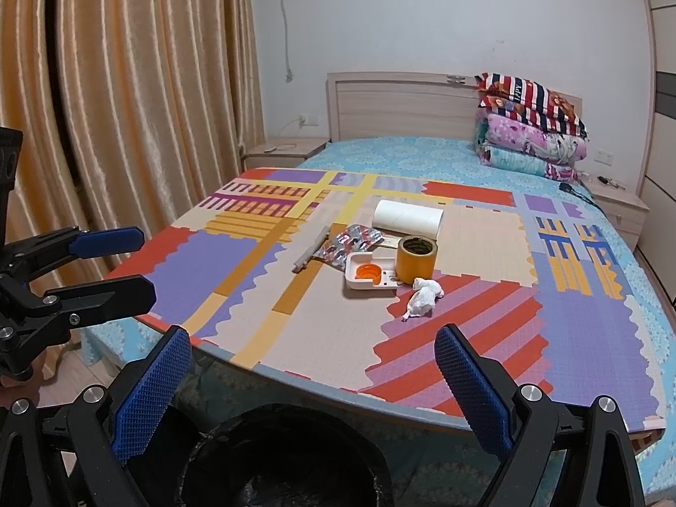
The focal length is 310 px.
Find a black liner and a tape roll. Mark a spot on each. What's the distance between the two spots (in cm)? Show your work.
Black liner: pixel (283, 491), depth ~ 36.4 cm
Tape roll: pixel (416, 259), depth ~ 33.3 cm
Offset across the image ~ 39.9 cm
Depth offset = 36.4 - 33.3 = 3.1 cm
Total distance = sqrt(offset across the image**2 + depth offset**2) = sqrt(39.9**2 + 3.1**2) = 40.0 cm
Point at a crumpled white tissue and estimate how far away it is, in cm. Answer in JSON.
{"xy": [423, 298], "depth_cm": 30.9}
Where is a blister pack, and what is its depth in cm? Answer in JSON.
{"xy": [351, 240], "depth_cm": 42.3}
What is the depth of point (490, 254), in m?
0.379
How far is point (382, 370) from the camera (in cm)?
26.1
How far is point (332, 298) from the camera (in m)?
0.350
